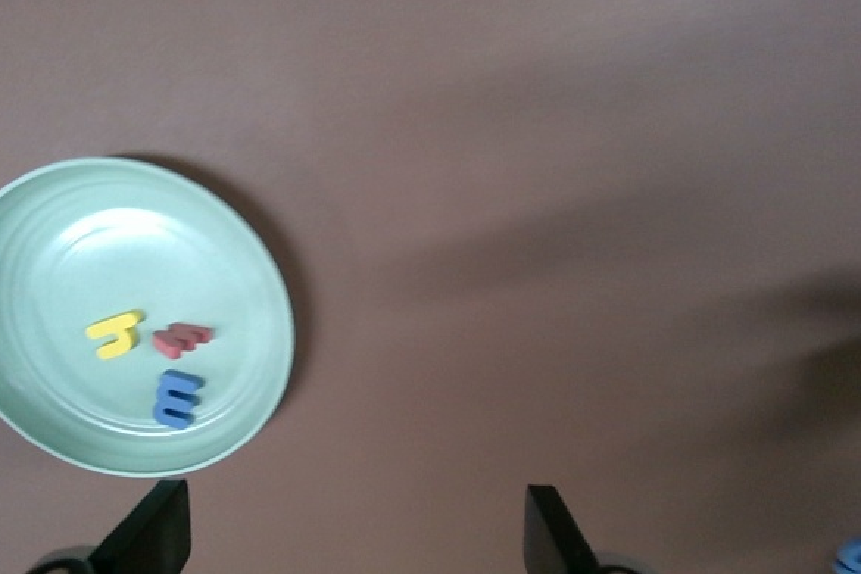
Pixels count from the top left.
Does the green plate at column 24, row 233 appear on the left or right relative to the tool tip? Left.
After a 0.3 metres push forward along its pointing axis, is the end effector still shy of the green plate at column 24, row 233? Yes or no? No.
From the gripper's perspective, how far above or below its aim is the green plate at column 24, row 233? Up: 0.085 metres.
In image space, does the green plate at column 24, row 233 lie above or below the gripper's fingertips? Above.
